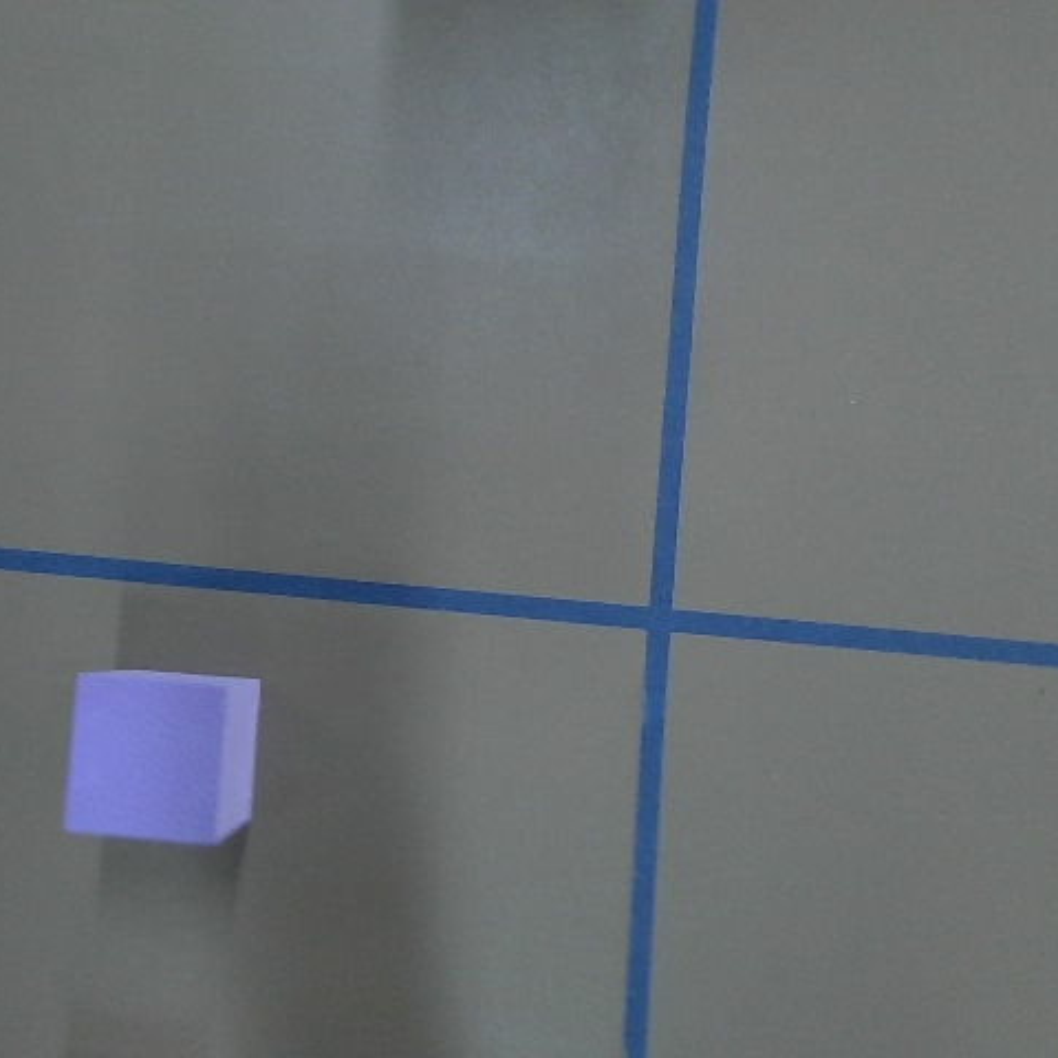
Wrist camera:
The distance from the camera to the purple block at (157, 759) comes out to 401 mm.
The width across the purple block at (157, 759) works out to 78 mm.
